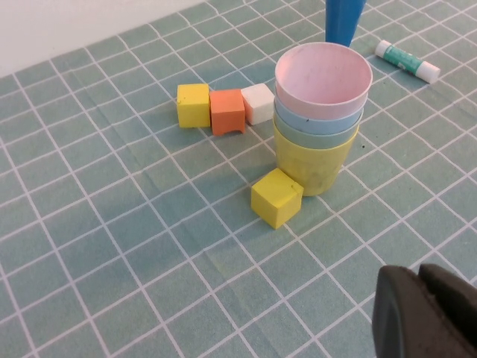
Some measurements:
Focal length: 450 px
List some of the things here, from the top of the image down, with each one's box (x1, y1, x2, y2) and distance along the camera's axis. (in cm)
1. blue cup: [326, 0, 366, 47], 52.1 cm
2. glue stick: [375, 40, 440, 84], 57.2 cm
3. pink cup: [275, 43, 373, 120], 40.8 cm
4. yellow cube: [177, 84, 211, 128], 51.2 cm
5. white cube: [241, 84, 274, 125], 52.2 cm
6. orange cube: [210, 90, 245, 136], 50.1 cm
7. blue cup: [274, 96, 364, 135], 37.2 cm
8. yellow cup: [274, 123, 359, 196], 41.7 cm
9. yellow cube: [251, 169, 303, 229], 42.1 cm

